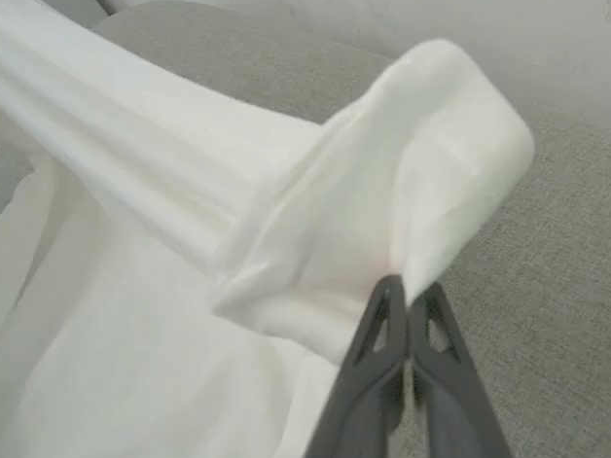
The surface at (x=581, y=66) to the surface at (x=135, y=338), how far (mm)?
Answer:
385mm
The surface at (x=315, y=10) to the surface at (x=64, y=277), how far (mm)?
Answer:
398mm
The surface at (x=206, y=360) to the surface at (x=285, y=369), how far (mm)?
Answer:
54mm
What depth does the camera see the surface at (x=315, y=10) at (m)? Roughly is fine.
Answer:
0.58m
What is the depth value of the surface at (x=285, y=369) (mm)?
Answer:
253mm
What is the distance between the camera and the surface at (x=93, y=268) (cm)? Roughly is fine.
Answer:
37cm
